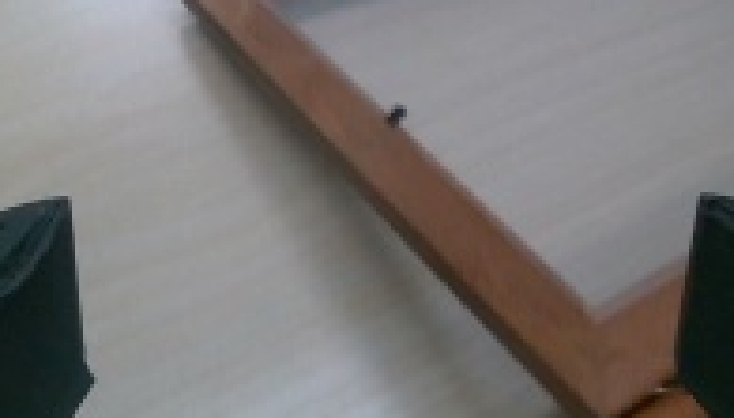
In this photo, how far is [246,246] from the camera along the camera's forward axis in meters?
0.234

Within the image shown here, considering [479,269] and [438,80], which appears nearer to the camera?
[479,269]

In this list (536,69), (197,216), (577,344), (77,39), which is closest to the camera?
(577,344)

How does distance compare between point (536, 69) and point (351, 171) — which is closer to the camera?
point (351, 171)

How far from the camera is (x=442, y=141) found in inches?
10.65

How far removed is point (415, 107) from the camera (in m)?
0.277

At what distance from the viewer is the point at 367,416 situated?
8.32 inches

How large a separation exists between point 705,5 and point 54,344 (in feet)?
1.038

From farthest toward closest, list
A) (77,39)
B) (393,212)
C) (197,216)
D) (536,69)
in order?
1. (536,69)
2. (77,39)
3. (197,216)
4. (393,212)

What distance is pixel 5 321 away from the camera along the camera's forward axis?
0.244 ft

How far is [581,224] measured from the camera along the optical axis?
0.260m

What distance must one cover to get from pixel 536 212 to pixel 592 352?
3.34 inches

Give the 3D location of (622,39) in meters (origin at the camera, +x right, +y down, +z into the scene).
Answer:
(0.096, -0.064, 0.316)

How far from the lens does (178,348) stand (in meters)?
0.212

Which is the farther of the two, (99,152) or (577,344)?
(99,152)

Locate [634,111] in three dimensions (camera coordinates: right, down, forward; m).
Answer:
(0.093, -0.034, 0.294)

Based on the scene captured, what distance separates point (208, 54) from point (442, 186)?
4.19 inches

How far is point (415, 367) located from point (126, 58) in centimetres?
13.9

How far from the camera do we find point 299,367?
216 millimetres

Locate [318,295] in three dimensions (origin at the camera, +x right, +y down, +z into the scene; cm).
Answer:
(-1.4, 2.4, 22.9)

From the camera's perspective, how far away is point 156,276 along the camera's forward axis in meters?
0.223

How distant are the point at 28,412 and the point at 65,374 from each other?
1.1 centimetres

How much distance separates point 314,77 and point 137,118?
0.192 feet
